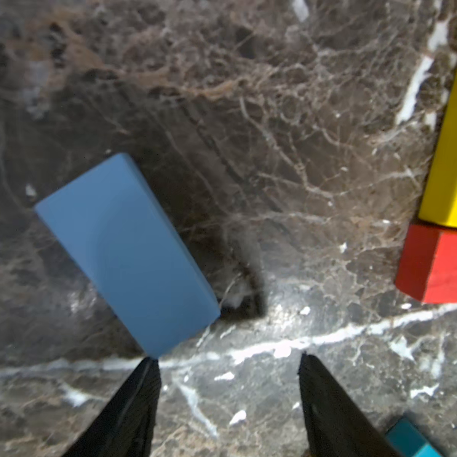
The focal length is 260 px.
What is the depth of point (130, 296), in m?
0.082
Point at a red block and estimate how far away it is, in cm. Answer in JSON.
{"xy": [456, 265], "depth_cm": 10.7}
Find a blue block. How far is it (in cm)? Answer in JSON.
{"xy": [103, 214], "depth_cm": 7.6}
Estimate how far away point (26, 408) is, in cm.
9.9
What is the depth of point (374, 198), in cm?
11.0
